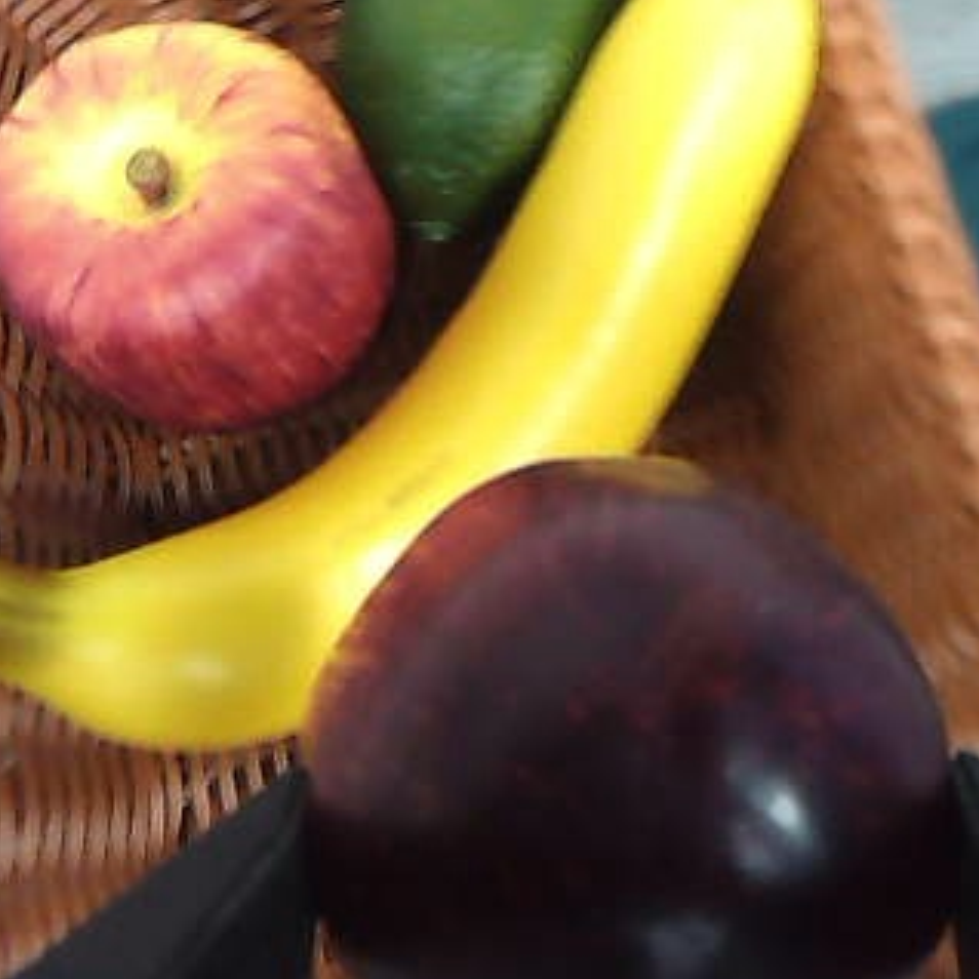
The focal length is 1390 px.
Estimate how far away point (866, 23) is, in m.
0.27
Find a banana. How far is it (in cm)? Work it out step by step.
Location: (447, 404)
Edges: (28, 691), (811, 89)
Apparent span = √((811 − 28)² + (691 − 89)²) = 988 px
Real span ≈ 17.2 cm
Depth = focal length × real span ÷ apparent span = 1390 × 17.2 ÷ 988 = 24.2 cm
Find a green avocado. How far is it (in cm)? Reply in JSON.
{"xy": [472, 20], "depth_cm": 25.9}
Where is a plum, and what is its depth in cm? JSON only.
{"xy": [632, 789], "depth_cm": 9.9}
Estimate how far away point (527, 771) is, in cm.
10.1
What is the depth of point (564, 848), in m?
0.10
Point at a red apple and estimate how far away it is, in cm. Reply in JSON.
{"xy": [186, 220], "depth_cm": 23.5}
